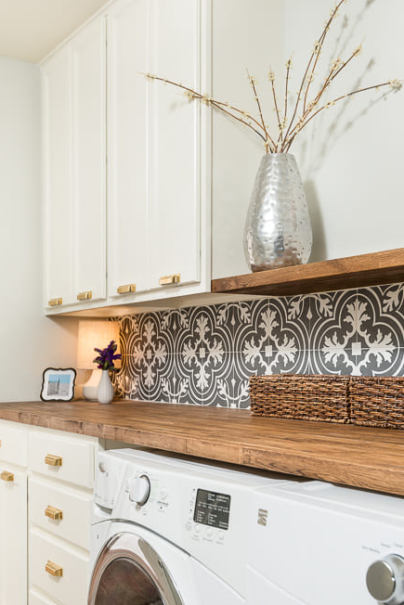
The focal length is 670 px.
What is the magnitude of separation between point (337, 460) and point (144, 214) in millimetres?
1482

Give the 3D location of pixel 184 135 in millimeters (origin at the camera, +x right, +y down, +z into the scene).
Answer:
(-54, -522, 2159)

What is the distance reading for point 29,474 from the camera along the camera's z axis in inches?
90.6

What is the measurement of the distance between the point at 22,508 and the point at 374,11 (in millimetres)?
1961

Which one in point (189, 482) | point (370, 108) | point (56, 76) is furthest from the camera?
point (56, 76)

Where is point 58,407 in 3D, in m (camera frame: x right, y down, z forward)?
(-0.55, 0.40, 2.55)

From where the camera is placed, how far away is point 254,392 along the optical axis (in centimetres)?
199

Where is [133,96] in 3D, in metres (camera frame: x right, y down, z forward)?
(-0.24, -0.73, 2.44)

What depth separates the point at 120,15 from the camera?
99.2 inches

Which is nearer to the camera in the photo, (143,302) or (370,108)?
(370,108)

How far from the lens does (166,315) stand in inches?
110

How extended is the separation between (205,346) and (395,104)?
1109mm

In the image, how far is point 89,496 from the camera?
1906 millimetres

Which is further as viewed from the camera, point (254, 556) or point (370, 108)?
point (370, 108)

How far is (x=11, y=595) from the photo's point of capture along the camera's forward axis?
239 cm

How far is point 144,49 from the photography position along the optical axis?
2374mm

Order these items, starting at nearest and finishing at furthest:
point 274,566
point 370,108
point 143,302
point 274,566 → point 370,108 → point 143,302

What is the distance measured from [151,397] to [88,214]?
800mm

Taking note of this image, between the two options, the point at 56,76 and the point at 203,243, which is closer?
the point at 203,243

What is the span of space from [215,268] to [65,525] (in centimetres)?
92

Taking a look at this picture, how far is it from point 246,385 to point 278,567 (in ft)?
4.41

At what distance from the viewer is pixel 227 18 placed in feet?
7.01

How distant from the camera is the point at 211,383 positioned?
98.2 inches
